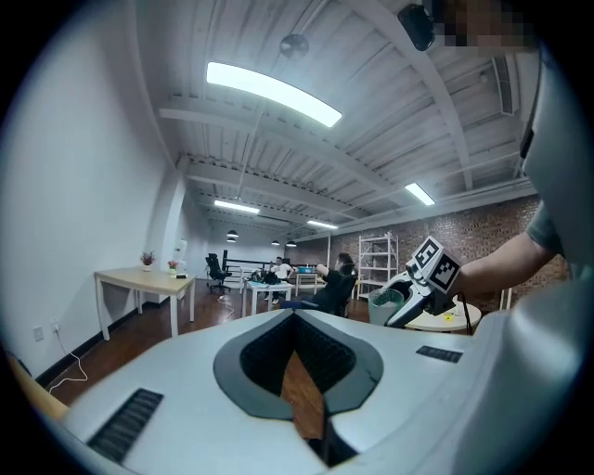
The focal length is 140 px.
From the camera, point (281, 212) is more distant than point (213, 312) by 280 cm.
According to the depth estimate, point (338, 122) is 151 cm from the camera.
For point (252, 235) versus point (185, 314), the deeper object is point (252, 235).
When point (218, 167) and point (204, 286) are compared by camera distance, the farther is point (204, 286).
